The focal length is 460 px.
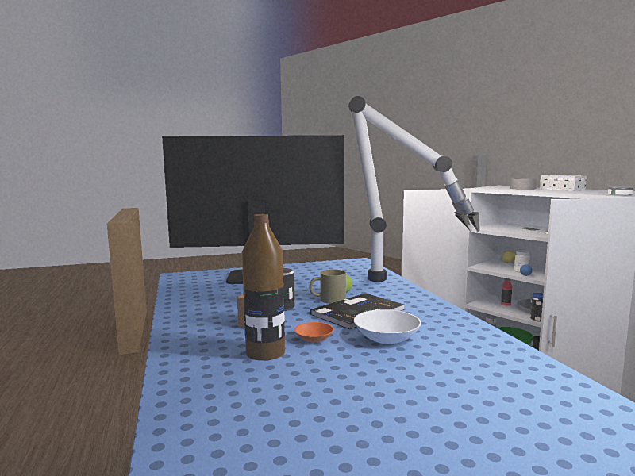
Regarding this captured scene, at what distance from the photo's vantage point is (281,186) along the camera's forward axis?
161.9cm

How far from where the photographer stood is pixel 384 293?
4.826 ft

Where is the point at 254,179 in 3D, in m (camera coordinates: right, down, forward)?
(-0.220, -0.203, 1.609)

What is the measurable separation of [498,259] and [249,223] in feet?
5.063

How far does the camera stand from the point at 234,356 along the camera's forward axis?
40.09 inches

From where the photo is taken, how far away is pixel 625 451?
683 millimetres

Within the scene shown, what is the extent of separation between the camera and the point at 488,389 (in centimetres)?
86.5

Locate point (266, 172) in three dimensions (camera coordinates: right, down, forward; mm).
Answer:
(-178, -228, 1607)

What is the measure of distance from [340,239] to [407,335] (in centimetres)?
66.8

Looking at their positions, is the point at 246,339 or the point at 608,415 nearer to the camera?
the point at 608,415

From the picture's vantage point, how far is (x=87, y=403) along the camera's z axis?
2.261 m

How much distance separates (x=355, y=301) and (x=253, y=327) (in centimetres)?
42.7

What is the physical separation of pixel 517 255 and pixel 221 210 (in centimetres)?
145.0

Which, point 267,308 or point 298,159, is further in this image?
point 298,159

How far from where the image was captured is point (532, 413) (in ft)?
2.574

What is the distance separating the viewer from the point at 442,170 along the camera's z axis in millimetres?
1505

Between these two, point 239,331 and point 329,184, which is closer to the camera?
point 239,331
